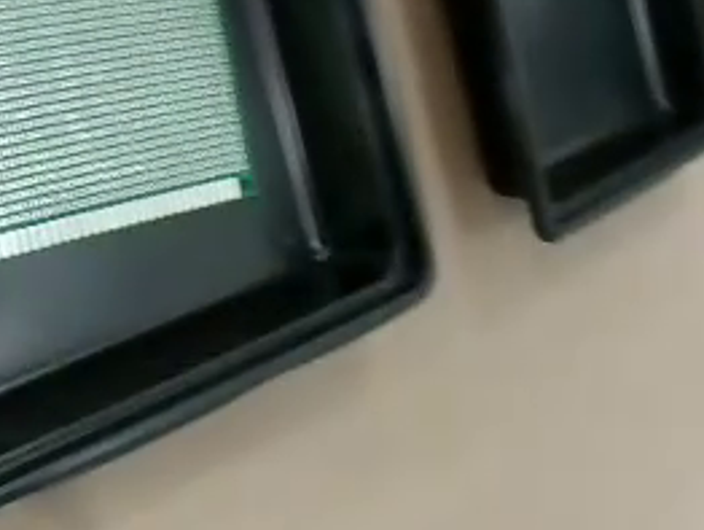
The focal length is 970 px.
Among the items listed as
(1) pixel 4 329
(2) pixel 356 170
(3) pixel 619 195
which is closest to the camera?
(1) pixel 4 329

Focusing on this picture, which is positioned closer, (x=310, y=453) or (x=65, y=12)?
(x=65, y=12)

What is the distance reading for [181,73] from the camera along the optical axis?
234 mm

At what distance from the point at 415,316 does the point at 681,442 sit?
17.8cm

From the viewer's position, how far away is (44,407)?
198 mm

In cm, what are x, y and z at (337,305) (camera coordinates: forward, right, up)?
(23.7, -0.3, -1.0)

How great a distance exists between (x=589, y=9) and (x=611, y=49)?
18mm

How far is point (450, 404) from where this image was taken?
0.986ft

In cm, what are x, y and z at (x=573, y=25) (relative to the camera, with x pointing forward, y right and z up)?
(33.7, 8.1, 8.6)

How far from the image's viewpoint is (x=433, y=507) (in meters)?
0.30

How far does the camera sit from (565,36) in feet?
1.09

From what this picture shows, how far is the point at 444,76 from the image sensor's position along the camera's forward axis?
0.29 metres

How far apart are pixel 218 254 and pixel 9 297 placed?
0.185 ft

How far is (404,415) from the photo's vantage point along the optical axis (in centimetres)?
28.8

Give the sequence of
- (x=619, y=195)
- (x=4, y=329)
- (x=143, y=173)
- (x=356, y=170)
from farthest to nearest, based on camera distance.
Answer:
(x=619, y=195) > (x=356, y=170) > (x=143, y=173) > (x=4, y=329)

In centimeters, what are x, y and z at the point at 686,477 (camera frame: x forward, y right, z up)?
(40.6, 15.0, -9.0)

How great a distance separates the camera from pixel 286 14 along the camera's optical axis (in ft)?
0.81

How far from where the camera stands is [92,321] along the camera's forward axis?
0.716 ft

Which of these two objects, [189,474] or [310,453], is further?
[310,453]

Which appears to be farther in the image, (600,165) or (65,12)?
(600,165)

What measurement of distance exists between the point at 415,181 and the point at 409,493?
0.327 feet

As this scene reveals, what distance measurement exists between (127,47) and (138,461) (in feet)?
0.33

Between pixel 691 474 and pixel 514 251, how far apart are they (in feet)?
0.54
